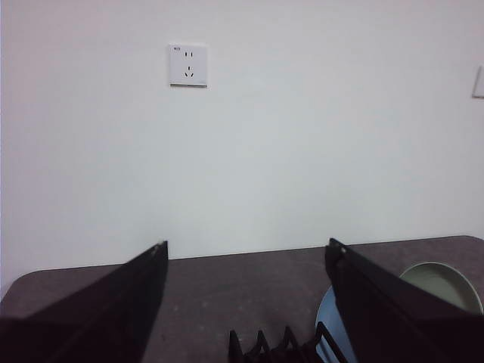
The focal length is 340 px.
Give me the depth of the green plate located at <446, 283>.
66.4 centimetres.

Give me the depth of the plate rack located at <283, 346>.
63.3 centimetres.

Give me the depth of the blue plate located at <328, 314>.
66.8 centimetres.

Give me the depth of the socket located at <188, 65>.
79.4 centimetres.

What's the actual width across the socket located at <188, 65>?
8.9 centimetres.

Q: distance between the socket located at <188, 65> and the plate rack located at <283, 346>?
62.7 centimetres.

